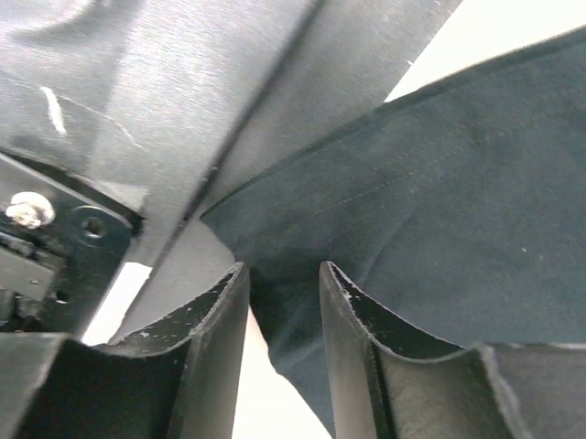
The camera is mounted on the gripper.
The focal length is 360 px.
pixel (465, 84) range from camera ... 4.9 in
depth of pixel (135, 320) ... 7.3 in
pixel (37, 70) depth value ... 4.2 in
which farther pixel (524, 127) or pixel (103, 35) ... pixel (524, 127)
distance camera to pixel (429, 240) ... 5.8 in
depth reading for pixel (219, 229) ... 5.9 in
